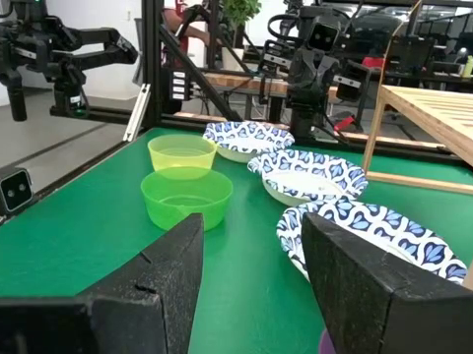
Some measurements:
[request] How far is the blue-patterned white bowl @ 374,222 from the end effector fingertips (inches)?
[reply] About 13.0 in straight-line.
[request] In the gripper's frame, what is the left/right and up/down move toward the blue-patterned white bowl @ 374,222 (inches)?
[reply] The gripper should go 6.5 in to the right and 5.3 in down.
